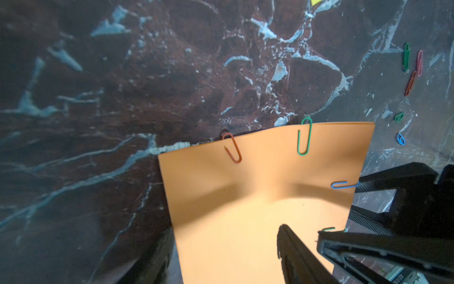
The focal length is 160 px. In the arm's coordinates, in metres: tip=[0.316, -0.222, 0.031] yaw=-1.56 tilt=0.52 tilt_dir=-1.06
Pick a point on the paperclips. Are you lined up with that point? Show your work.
Paperclips: pixel (304, 136)
Where the gripper would land: (218, 217)
Error right in the image ≈ 0.073 m
Error up in the image ≈ 0.045 m
Image right, in the arm's axes = (cos(yaw), sin(yaw)) = (cos(-1.56), sin(-1.56)) = (0.011, -1.000)
Image up, in the arm's axes = (-sin(yaw), cos(yaw)) = (1.000, 0.011)
Move = error right × image right + error up × image up = 0.073 × (0.011, -1.000) + 0.045 × (1.000, 0.011) = (0.046, -0.073) m
Goal = tip + move = (0.316, -0.222) + (0.046, -0.073) = (0.362, -0.295) m
Distance to move = √(0.046² + (-0.073)²) = 0.086 m
Lined up (within 0.02 m)? 0.086 ≥ 0.02, so no
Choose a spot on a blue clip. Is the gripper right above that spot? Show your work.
Blue clip: pixel (342, 184)
Where the gripper would land: (218, 217)
Error right in the image ≈ 0.115 m
Error up in the image ≈ 0.002 m
Image right, in the arm's axes = (cos(yaw), sin(yaw)) = (cos(-1.56), sin(-1.56)) = (0.011, -1.000)
Image up, in the arm's axes = (-sin(yaw), cos(yaw)) = (1.000, 0.011)
Move = error right × image right + error up × image up = 0.115 × (0.011, -1.000) + 0.002 × (1.000, 0.011) = (0.003, -0.115) m
Goal = tip + move = (0.316, -0.222) + (0.003, -0.115) = (0.319, -0.337) m
Distance to move = √(0.003² + (-0.115)²) = 0.115 m
Lined up (within 0.02 m)? 0.115 ≥ 0.02, so no
